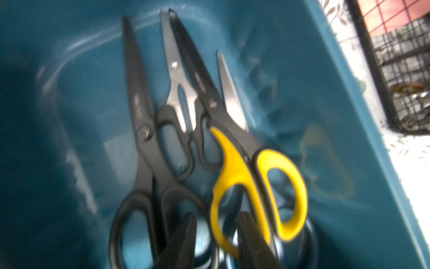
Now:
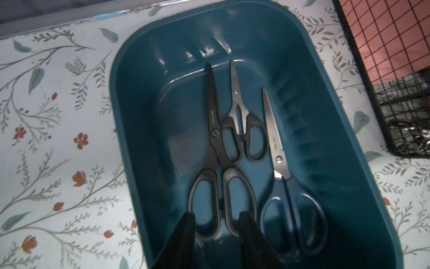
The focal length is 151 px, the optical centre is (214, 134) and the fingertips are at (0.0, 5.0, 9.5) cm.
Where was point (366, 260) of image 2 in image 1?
out of view
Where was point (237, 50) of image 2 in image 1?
out of view
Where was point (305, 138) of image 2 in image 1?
[284, 124]
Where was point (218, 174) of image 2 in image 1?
[155, 200]
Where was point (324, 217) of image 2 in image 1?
[314, 236]
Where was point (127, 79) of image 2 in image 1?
out of view
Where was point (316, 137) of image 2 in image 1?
[300, 121]
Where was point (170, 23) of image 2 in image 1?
out of view
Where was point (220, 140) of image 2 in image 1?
[154, 144]
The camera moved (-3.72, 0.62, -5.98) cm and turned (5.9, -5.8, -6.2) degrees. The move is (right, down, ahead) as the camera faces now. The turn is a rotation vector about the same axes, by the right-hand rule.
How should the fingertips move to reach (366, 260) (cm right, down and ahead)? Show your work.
Match in image 1: out of view, so can't triangulate
Estimated depth ≈ 11.8 cm
Right of the camera ≈ 11.9 cm
Down from the camera ≈ 9.2 cm
Offset = (right, down, depth) - fingertips = (11.9, 9.2, 11.8) - (0.0, 5.0, 9.5) = (11.9, 4.2, 2.3) cm
Would the fingertips close on that exact spot? no
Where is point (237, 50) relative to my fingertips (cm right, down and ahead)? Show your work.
Match in image 1: out of view, so can't triangulate
Estimated depth ≈ 17.2 cm
Right of the camera ≈ 2.6 cm
Down from the camera ≈ -9.0 cm
Offset = (right, down, depth) - fingertips = (2.6, -9.0, 17.2) - (0.0, 5.0, 9.5) = (2.6, -14.0, 7.7) cm
Would the fingertips close on that exact spot? no
